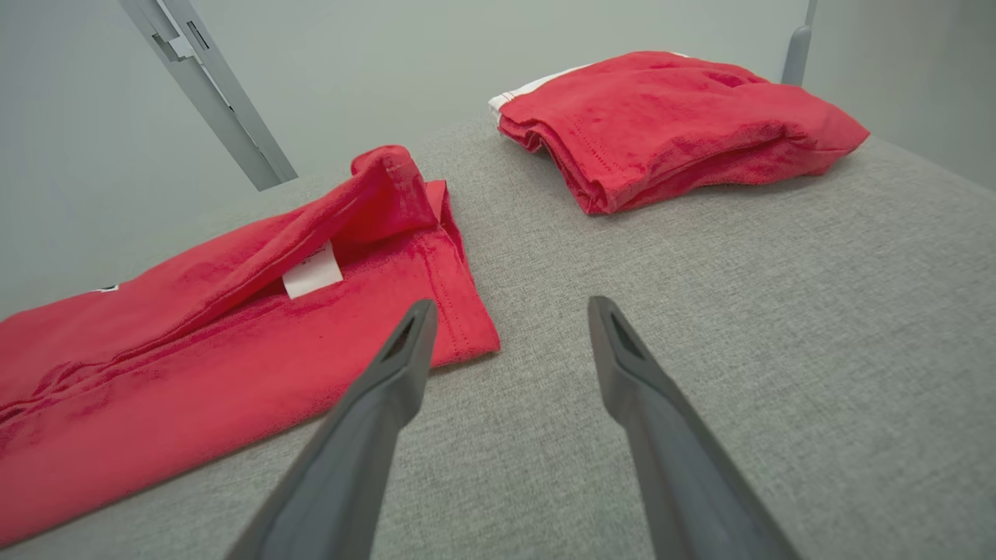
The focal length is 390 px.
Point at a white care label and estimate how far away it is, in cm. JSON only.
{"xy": [316, 273], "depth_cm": 19.1}
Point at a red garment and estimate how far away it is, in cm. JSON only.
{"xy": [160, 370], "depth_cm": 17.8}
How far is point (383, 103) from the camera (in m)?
0.62
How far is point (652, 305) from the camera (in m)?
0.16
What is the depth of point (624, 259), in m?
0.18
